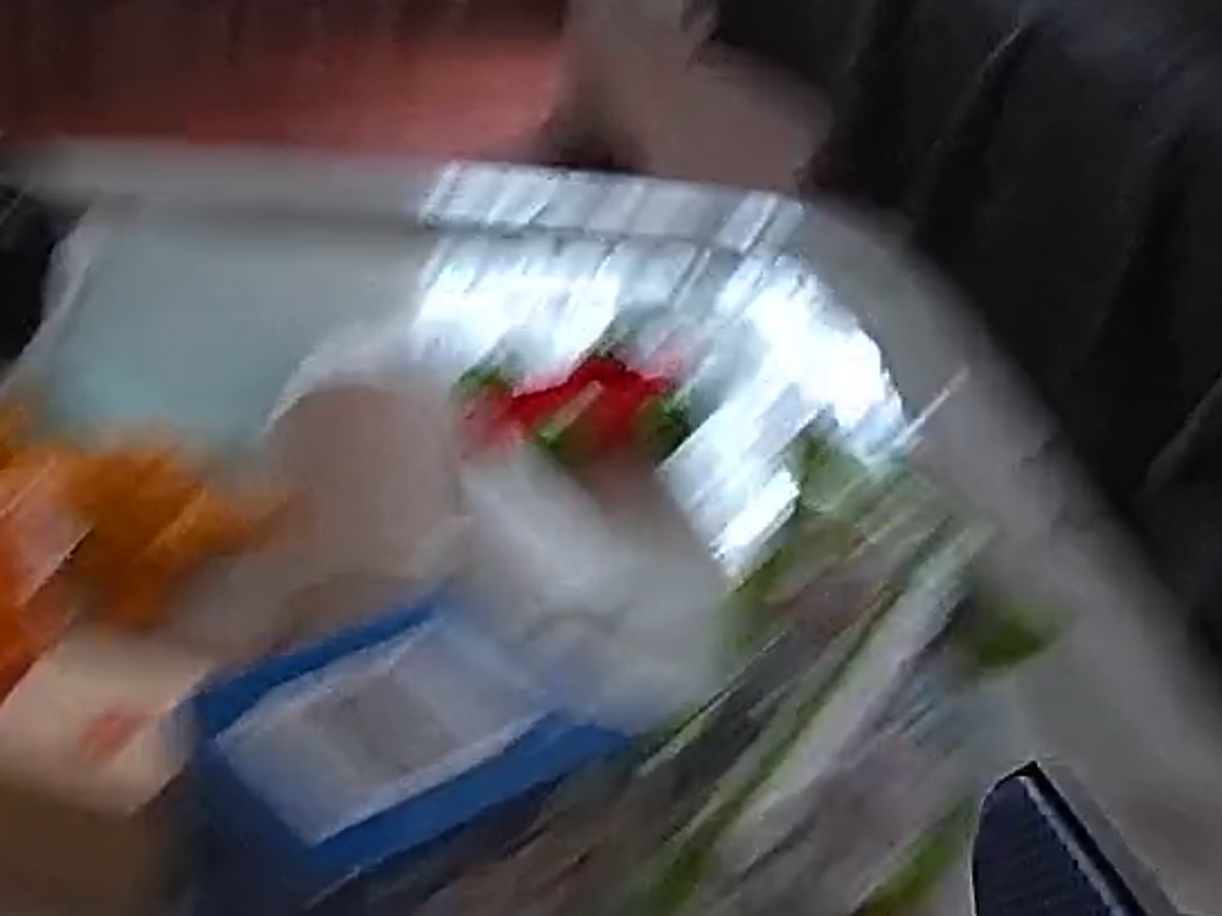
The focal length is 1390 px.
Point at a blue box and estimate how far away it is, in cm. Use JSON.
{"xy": [397, 797], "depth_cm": 20.4}
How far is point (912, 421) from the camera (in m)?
0.422
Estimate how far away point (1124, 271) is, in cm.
41.2
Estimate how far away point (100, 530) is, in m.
0.307
